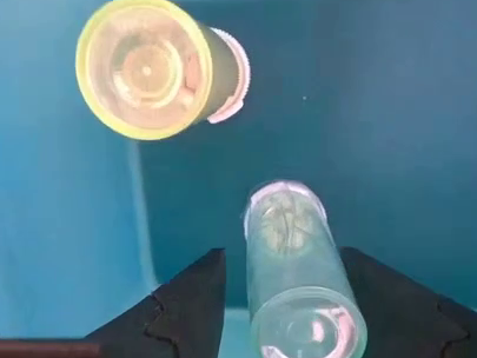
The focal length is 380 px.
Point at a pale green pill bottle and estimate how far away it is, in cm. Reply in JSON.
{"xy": [298, 282], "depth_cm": 7.7}
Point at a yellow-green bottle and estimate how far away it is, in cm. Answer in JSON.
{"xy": [151, 64], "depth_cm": 6.0}
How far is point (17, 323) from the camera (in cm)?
15.2
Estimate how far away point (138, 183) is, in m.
0.130
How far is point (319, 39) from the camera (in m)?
0.112
